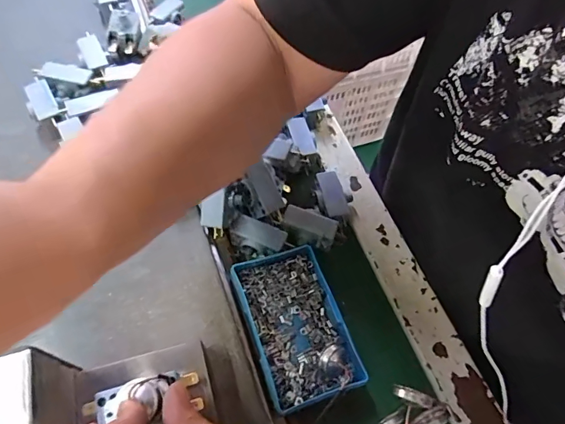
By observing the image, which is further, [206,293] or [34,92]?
[34,92]

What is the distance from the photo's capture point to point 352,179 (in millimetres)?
410

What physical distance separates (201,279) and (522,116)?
0.775 feet

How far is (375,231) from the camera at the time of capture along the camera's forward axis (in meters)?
0.384

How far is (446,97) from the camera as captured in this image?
28.5cm

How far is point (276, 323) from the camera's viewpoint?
1.090ft

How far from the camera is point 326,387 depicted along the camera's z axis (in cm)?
30.5

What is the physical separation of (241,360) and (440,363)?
0.508 feet

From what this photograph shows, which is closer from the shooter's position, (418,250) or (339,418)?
(339,418)

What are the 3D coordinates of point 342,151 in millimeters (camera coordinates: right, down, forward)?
(61, -61, 428)

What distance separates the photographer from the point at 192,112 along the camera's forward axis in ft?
0.612

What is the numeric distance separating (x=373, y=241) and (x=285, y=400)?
0.514ft

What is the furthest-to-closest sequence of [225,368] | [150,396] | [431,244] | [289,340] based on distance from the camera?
[431,244], [289,340], [225,368], [150,396]

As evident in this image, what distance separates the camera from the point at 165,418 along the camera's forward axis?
215 millimetres

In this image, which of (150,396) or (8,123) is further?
(8,123)

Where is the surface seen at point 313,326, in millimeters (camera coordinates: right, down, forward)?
(25, 91, 333)

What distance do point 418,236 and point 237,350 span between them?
183 millimetres

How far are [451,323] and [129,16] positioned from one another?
418mm

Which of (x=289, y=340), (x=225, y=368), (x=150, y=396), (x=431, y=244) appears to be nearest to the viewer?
(x=150, y=396)

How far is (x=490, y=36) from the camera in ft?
0.772

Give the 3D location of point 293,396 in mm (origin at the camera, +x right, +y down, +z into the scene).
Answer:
(8, 132, 297)

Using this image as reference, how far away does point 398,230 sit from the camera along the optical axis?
382mm

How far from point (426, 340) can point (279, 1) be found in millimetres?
268
